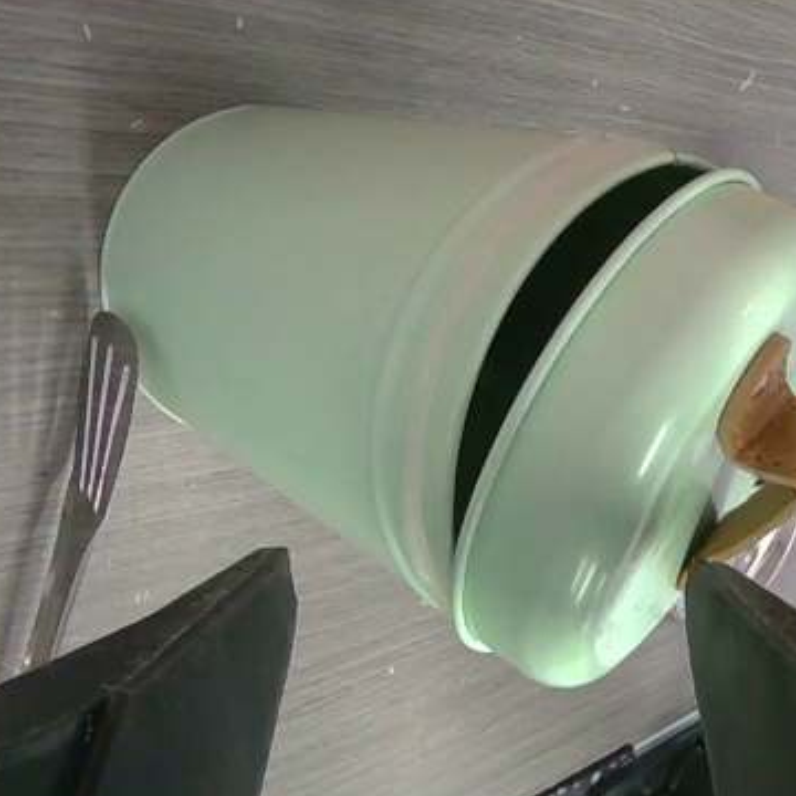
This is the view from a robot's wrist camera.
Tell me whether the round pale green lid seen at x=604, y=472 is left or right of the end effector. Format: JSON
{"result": "right"}
